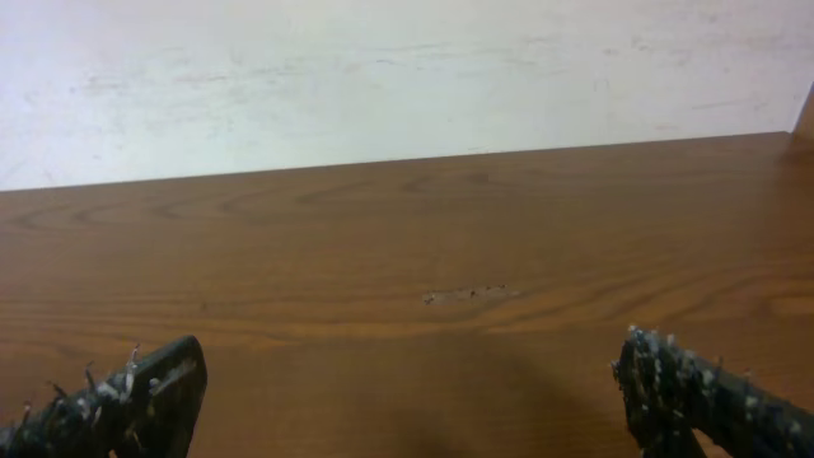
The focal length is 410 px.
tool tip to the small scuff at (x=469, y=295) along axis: 22.3 cm
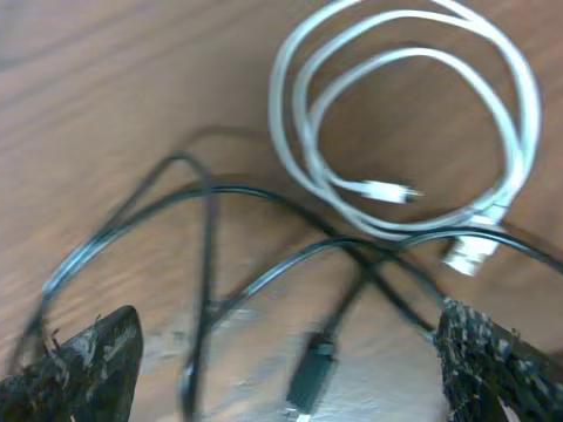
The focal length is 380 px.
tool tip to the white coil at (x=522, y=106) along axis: 11.7 cm
